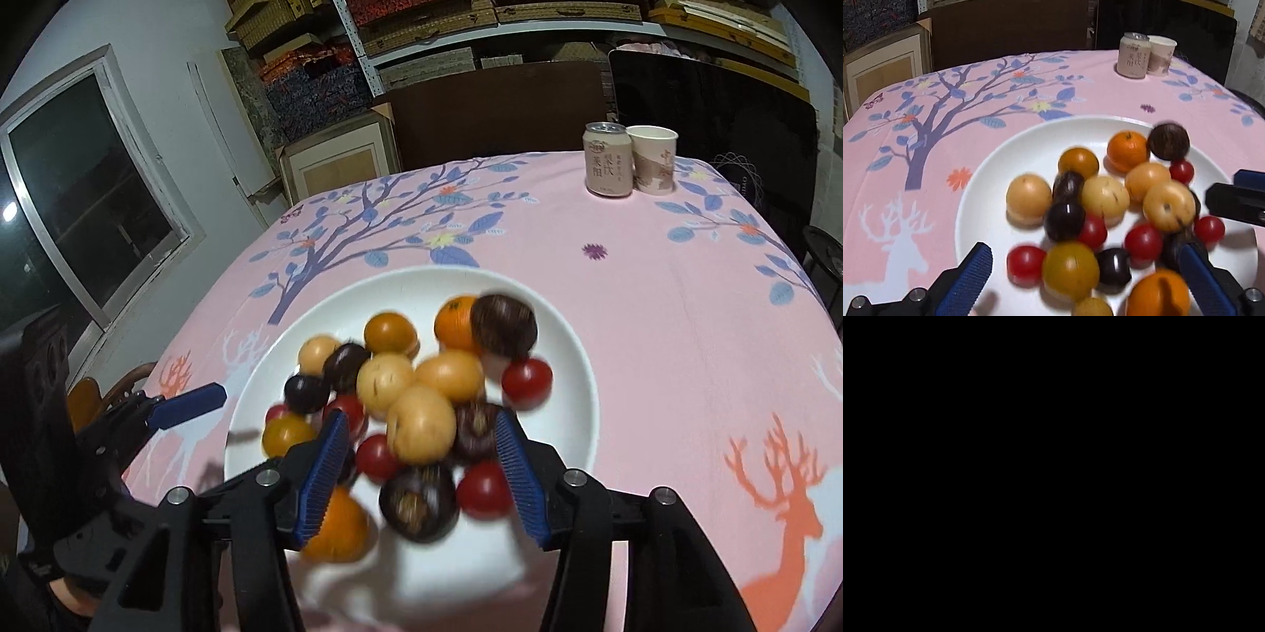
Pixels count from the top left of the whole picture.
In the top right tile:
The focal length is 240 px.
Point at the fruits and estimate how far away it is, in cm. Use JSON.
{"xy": [1107, 217], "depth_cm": 19.0}
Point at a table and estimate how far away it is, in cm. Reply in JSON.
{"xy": [894, 164], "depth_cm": 23.9}
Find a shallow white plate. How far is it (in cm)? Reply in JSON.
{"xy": [995, 196], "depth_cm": 20.3}
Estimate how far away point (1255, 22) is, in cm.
97.9
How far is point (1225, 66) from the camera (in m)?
1.371
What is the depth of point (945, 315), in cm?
6.3
